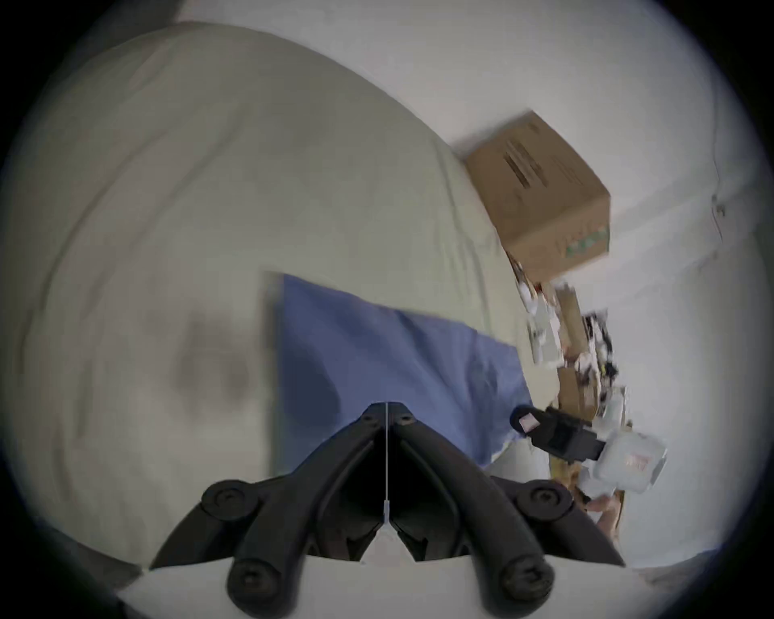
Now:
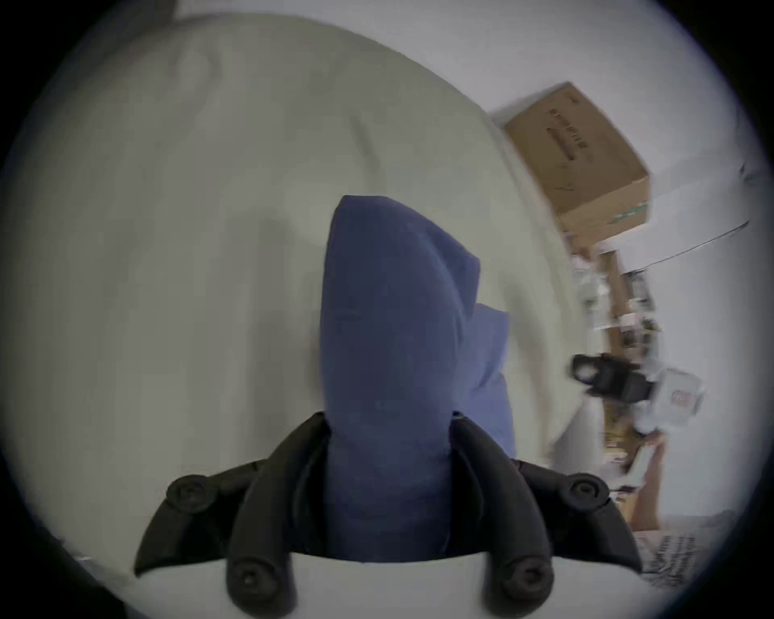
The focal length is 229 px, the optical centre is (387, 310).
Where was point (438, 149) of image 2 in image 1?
[334, 136]
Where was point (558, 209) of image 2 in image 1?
[506, 235]
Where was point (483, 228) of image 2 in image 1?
[356, 205]
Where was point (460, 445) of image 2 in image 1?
on the gripper
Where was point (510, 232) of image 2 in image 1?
[408, 223]
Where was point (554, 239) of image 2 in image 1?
[490, 258]
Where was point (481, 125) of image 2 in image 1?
[425, 143]
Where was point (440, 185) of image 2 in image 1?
[309, 158]
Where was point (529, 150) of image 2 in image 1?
[482, 180]
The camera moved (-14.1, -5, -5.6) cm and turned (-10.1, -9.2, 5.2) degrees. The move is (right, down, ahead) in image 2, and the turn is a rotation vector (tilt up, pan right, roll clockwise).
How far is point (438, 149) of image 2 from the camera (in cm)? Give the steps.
Same point in image 1: (334, 136)
Lens distortion: too large to triangulate
Depth ≈ 28.9 cm
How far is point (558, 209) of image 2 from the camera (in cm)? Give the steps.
Same point in image 1: (506, 235)
Lens distortion: too large to triangulate
Depth ≈ 69.0 cm
